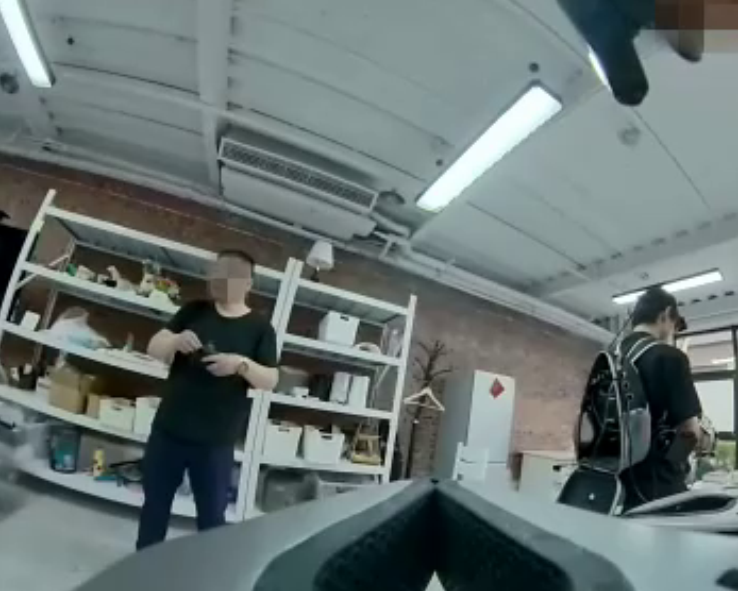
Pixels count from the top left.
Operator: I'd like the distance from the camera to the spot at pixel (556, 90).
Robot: 1.48 metres
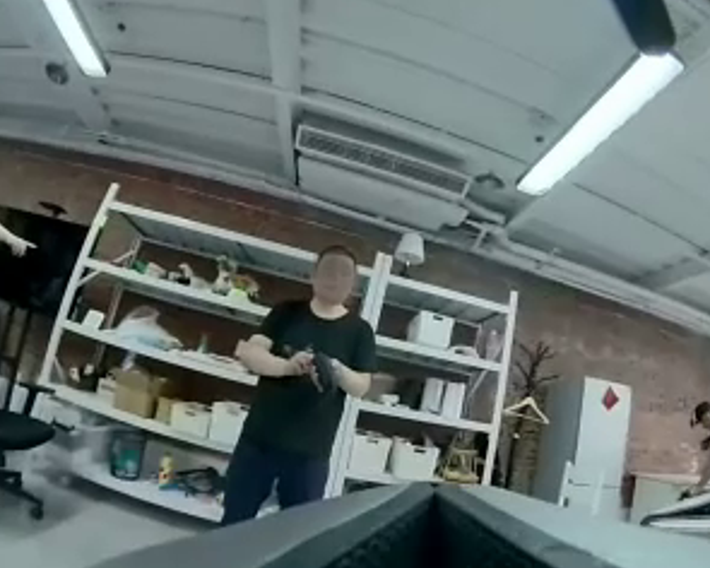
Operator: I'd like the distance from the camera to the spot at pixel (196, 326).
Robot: 2.75 metres
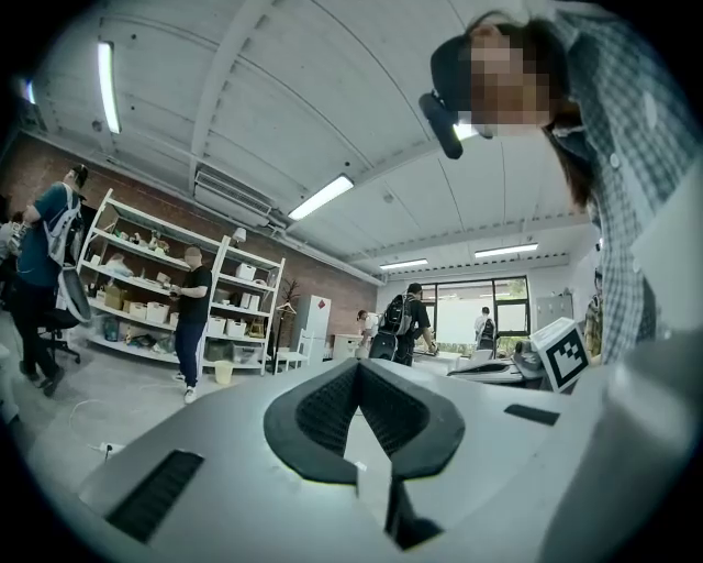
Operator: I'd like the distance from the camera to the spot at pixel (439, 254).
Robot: 3.80 metres
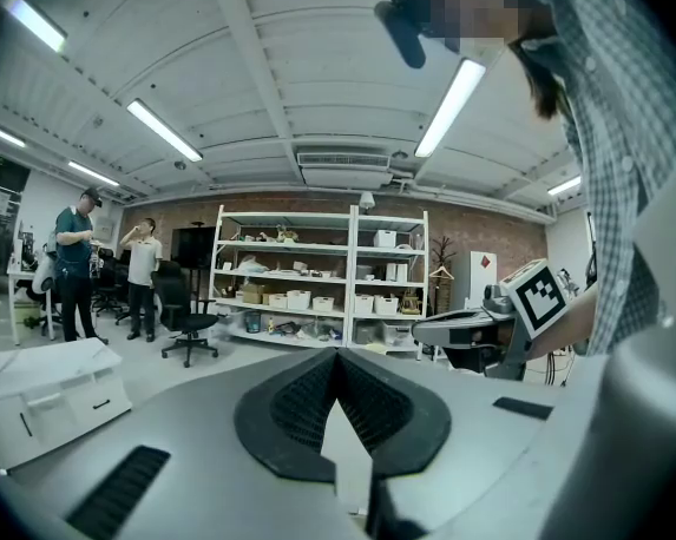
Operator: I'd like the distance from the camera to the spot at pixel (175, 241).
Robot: 2.45 metres
